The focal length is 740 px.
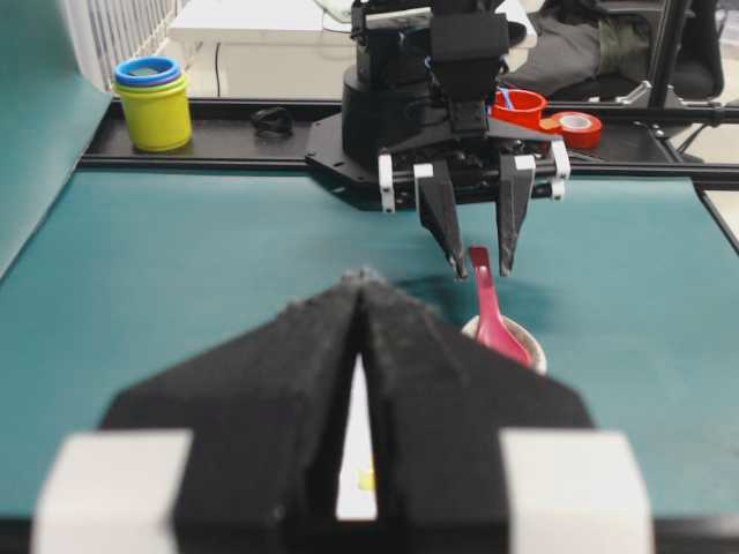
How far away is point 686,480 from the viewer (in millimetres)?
453

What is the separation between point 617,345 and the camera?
561mm

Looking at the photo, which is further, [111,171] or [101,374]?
[111,171]

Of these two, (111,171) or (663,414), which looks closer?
(663,414)

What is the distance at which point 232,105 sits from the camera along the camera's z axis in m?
0.93

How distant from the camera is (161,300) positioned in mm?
609

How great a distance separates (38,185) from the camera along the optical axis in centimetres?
73.1

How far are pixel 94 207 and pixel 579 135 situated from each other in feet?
1.79

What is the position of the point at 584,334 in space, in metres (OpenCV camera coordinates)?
(0.178, 0.048, 0.572)

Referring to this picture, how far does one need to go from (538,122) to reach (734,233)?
246mm

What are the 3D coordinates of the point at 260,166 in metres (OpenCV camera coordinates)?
(-0.105, -0.116, 0.805)

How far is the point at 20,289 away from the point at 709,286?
0.59 metres

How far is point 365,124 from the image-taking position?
29.45 inches

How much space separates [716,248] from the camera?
67.6 cm

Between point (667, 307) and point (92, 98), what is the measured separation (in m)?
0.70

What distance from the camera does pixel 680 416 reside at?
0.50 metres

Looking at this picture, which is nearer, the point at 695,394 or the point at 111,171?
the point at 695,394

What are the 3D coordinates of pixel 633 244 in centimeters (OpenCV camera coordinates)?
(25.7, -2.6, 68.2)

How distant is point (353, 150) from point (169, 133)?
0.22 m

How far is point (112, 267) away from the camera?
0.65m

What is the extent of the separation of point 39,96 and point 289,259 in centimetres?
33.6
